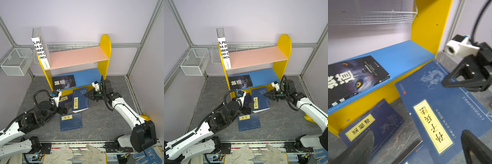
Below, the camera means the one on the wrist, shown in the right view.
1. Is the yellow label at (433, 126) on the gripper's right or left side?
right
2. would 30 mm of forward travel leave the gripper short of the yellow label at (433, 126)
yes
